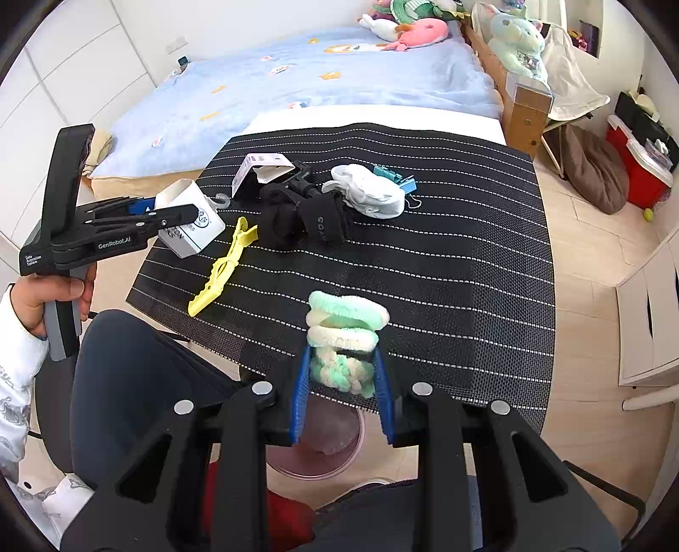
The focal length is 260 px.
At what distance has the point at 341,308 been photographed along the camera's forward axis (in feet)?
0.359

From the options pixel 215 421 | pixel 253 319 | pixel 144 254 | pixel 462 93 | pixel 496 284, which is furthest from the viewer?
pixel 144 254

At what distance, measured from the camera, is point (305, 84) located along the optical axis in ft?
1.949

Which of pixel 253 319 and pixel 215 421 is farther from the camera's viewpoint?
pixel 253 319

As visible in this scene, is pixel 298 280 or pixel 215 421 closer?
pixel 215 421

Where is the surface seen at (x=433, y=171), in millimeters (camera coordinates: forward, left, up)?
(235, -93, 103)

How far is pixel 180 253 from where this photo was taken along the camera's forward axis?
0.237 m

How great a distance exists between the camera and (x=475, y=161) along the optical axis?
23.3 cm

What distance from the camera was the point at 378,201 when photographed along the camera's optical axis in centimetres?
18.3

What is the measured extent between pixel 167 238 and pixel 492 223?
30.1 cm

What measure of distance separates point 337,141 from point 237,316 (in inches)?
8.94

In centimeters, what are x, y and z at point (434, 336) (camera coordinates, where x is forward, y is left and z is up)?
(16.5, -6.4, -4.1)

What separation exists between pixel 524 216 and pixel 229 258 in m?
0.272

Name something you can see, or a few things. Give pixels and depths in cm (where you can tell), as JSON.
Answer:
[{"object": "blue binder clip", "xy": [397, 178]}, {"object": "black striped mat", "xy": [446, 276], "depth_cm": 18.2}, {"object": "box", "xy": [191, 229], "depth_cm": 21.9}, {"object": "yellow clip", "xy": [223, 266], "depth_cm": 21.8}, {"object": "pink bin", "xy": [335, 450], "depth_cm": 49.3}]

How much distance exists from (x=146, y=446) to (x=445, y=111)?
423 mm

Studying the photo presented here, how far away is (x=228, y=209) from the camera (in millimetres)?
269

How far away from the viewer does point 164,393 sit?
0.247 meters

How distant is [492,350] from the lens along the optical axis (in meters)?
0.149
